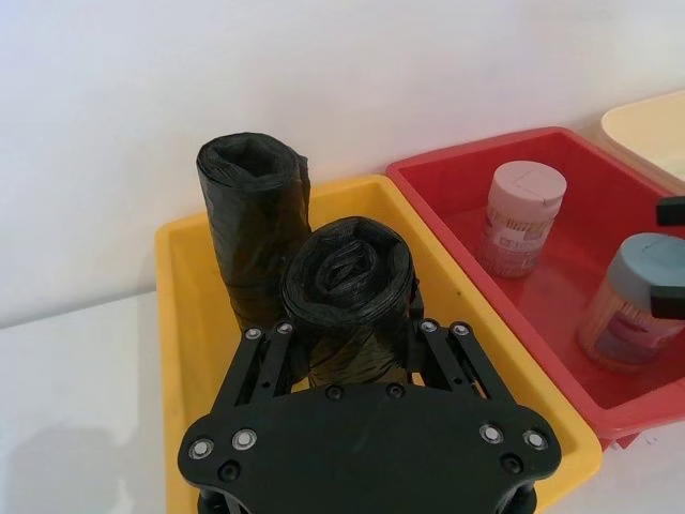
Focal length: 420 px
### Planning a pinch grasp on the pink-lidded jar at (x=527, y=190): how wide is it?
~0.048 meters.

